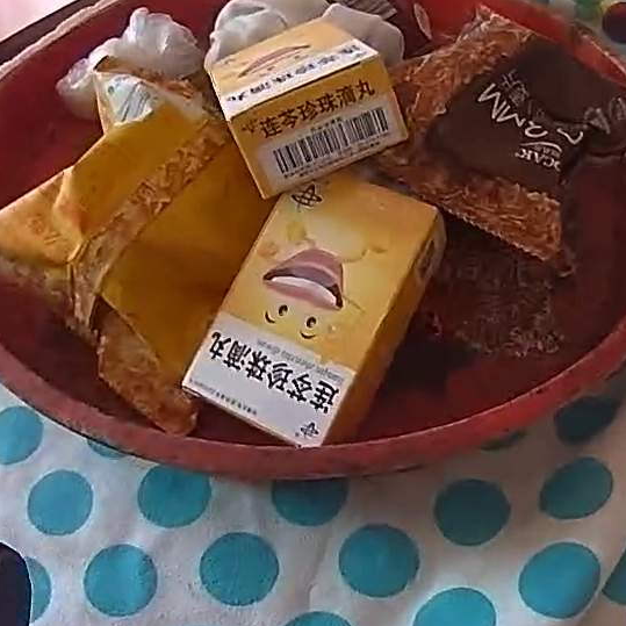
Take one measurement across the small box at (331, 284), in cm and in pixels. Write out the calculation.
Real span ≈ 8.3 cm
Opposite edges: (260, 427), (380, 187)
Apparent span = √((380 − 260)² + (427 − 187)²) = 268 px
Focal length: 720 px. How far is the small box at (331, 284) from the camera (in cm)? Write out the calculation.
Depth = focal length × real span ÷ apparent span = 720 × 8.3 ÷ 268 = 22.3 cm
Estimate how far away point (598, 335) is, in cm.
25.8
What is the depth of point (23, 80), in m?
0.318
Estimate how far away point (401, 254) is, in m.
0.214
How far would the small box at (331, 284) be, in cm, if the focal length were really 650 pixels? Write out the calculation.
Depth = focal length × real span ÷ apparent span = 650 × 8.3 ÷ 268 = 20.1 cm
